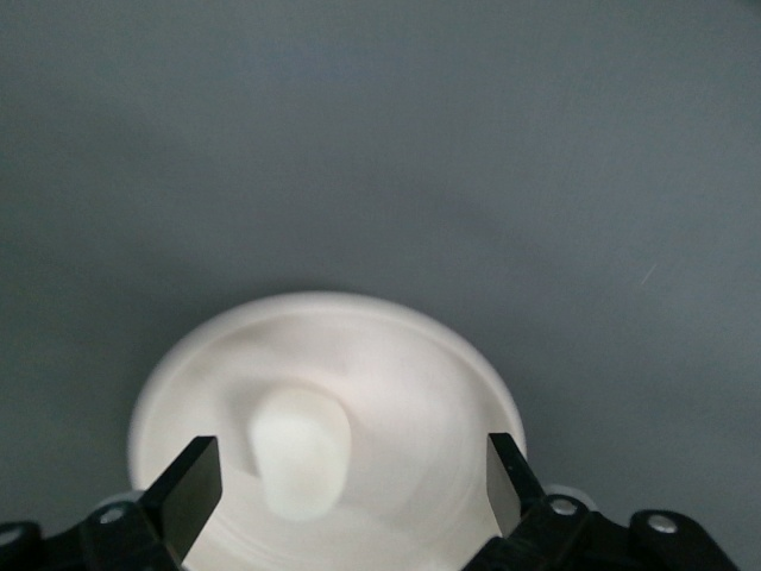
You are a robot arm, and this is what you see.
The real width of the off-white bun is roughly 5.3 centimetres.
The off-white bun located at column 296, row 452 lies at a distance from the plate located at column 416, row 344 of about 9.0 centimetres.
